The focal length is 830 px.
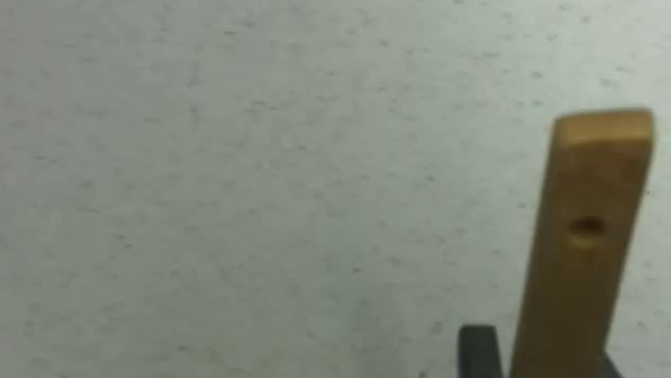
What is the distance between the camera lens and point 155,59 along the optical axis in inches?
13.25

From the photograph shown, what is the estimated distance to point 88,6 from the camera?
34.7cm

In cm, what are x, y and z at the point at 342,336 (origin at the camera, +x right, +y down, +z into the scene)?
(0.3, 5.5, 30.6)

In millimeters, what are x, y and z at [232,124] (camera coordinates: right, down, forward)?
(-39, -24, 325)

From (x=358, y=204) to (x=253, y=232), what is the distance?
43mm

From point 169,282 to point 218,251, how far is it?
24 mm

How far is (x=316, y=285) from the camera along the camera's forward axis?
1.019 ft

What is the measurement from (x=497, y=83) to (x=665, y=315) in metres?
0.098

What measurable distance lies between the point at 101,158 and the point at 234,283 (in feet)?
0.249

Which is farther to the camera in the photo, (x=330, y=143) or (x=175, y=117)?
(x=175, y=117)

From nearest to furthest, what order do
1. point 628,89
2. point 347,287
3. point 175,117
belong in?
point 628,89
point 347,287
point 175,117

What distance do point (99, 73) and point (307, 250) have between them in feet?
0.372

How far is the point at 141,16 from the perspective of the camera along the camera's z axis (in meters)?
0.340

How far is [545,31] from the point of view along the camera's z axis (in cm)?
29.1

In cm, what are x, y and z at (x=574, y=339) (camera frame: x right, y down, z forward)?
(3.6, 2.3, 12.2)

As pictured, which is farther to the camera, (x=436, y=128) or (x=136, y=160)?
(x=136, y=160)

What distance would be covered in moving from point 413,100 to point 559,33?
0.181 feet

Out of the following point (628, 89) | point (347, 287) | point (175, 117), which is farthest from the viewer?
point (175, 117)

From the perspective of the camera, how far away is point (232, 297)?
1.052 feet

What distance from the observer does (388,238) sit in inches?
11.95

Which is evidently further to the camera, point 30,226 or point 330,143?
point 30,226

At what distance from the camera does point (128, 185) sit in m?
0.337

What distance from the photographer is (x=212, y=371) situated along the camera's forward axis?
1.054ft
